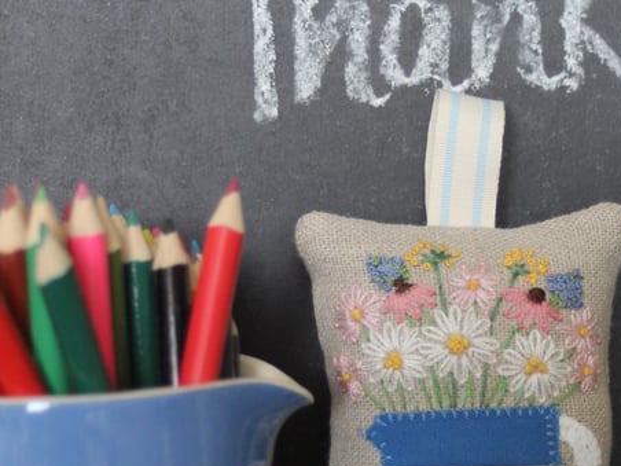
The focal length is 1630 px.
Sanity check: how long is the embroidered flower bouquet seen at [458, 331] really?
8.2 centimetres.
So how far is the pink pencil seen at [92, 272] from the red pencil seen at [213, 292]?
3.3 centimetres.
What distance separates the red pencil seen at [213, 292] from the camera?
44.4 centimetres.
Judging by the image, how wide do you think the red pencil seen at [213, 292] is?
0.9 centimetres.
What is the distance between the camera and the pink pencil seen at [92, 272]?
43.9 centimetres.
